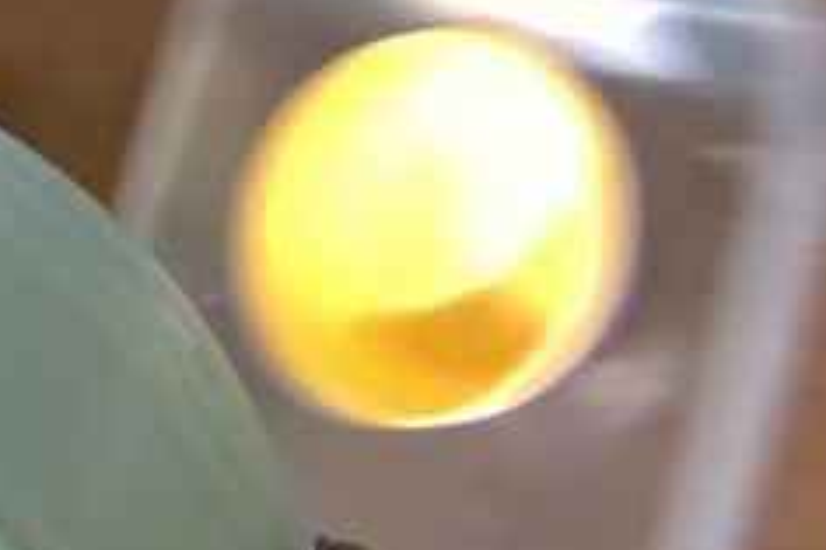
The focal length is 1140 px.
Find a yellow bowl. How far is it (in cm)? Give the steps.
Location: (442, 183)
Edge pixels: (434, 29), (434, 422)
Span in pixels = 422 - 29 = 393 px
Real span ≈ 11.9 cm
Depth = focal length * real span / span in pixels = 1140 * 11.9 / 393 = 34.5 cm
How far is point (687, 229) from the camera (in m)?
0.356
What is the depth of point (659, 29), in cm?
37.4
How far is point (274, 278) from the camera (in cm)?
37.5
